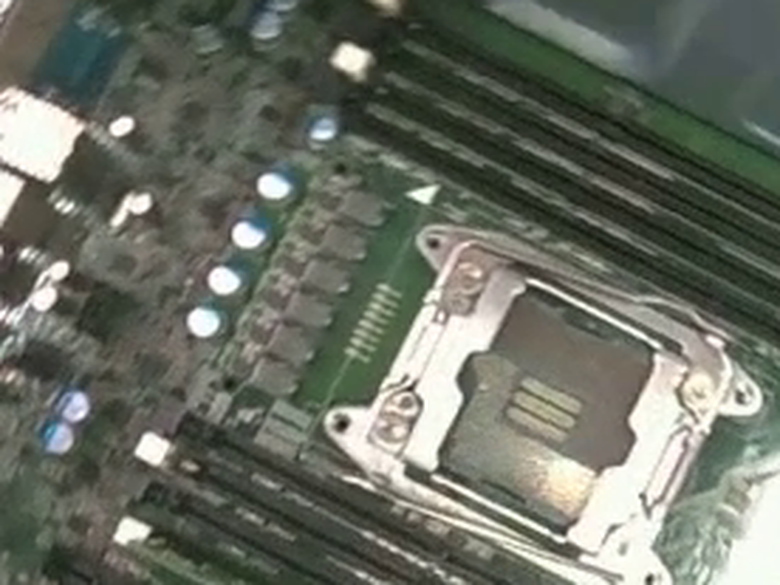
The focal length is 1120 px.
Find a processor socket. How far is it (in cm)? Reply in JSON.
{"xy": [546, 405], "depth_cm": 30.1}
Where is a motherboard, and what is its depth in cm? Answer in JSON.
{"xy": [442, 414], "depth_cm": 29.6}
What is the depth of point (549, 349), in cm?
30.1
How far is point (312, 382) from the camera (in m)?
0.303
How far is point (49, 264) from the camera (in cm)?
30.3
